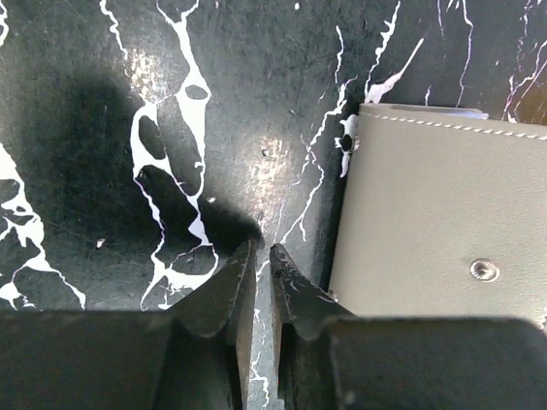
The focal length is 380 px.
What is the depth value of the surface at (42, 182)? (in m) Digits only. 0.105
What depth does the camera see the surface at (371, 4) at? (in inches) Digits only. 5.3
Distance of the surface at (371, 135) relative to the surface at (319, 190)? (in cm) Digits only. 3.1
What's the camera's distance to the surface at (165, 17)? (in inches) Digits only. 4.1
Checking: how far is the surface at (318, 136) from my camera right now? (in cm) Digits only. 14.7
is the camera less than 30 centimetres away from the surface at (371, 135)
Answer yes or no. Yes
